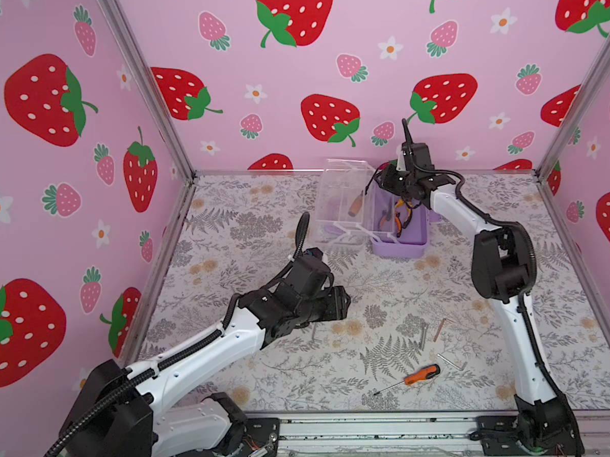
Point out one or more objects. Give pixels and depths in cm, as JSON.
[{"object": "small orange handled screwdriver", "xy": [434, 369], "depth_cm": 82.5}, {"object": "red hex key", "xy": [436, 335], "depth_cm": 89.4}, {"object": "silver hex key", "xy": [444, 358], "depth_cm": 85.7}]
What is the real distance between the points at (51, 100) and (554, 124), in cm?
128.0
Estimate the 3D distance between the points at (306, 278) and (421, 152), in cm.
42.7
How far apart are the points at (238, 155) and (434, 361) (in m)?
0.852
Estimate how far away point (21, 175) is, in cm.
82.6
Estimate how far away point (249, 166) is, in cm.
126.2
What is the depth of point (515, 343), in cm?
66.7
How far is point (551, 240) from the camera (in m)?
1.073
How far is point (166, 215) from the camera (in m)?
1.175
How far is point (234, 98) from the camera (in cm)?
107.2
